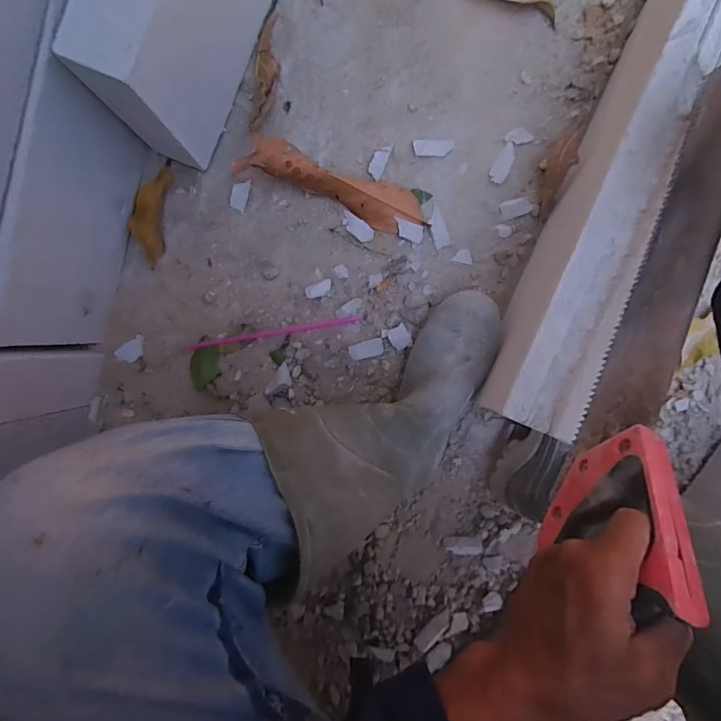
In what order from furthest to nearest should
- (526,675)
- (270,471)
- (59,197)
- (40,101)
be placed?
(59,197) > (40,101) > (270,471) > (526,675)

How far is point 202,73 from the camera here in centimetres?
51.0

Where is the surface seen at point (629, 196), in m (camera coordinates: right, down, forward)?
(0.264, -0.161, 0.421)

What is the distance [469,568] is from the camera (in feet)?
1.994

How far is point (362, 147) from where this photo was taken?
1.923 ft

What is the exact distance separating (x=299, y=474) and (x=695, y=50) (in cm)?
53.3

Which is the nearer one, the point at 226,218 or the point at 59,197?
the point at 59,197

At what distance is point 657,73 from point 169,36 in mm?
480

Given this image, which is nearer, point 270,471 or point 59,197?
point 270,471

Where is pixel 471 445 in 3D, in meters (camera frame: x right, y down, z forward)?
(0.160, 0.122, 0.618)

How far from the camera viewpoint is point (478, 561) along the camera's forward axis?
60.5 centimetres

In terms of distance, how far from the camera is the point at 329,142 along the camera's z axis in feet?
1.934

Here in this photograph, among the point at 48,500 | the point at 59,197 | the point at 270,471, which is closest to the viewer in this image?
the point at 48,500

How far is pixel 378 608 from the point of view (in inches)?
23.40

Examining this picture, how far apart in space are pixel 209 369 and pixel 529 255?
47.6cm

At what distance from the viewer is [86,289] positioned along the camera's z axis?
0.533m

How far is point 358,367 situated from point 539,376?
0.260 meters

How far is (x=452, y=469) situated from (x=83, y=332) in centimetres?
52.5

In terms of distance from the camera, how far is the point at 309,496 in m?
0.319

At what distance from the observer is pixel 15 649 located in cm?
18.2

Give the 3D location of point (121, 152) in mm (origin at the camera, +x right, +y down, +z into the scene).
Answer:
(-295, -257, 531)

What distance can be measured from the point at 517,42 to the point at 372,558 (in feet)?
2.445
